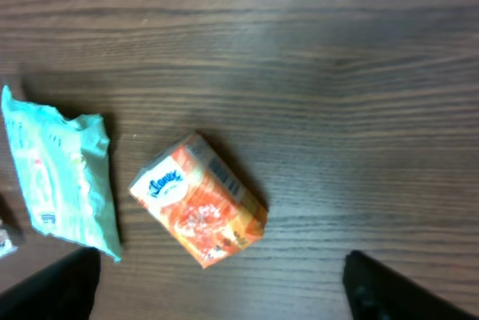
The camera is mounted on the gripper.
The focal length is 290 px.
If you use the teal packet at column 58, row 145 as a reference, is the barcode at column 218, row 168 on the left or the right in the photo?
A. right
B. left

A. right

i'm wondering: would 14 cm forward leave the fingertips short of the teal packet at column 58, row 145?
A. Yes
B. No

B. No

